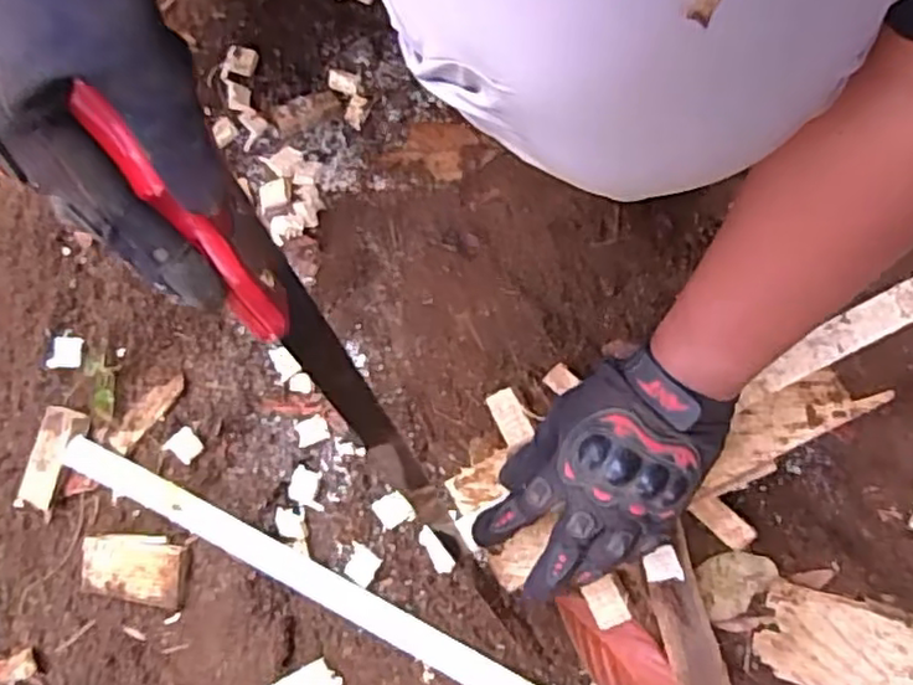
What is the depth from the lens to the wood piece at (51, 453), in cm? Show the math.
Opposite edges: (71, 409), (35, 509)
Physical size across the view ≈ 9.4 cm
Size in pixels = √((71 − 35)² + (509 − 409)²) = 106 px
Focal length ≈ 790 px
Depth = focal length × physical size / size in pixels = 790 × 9.4 / 106 = 70.1 cm
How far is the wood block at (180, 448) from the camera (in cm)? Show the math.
Opposite edges: (163, 451), (188, 426)
Physical size across the view ≈ 3.0 cm
Size in pixels = √((188 − 163)² + (451 − 426)²) = 35 px
Depth = focal length × physical size / size in pixels = 790 × 3.0 / 35 = 67.7 cm
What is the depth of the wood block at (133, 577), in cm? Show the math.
Opposite edges: (80, 572), (184, 572)
Physical size across the view ≈ 8.8 cm
Size in pixels = 184 − 80 = 104 px
Depth = focal length × physical size / size in pixels = 790 × 8.8 / 104 = 66.8 cm
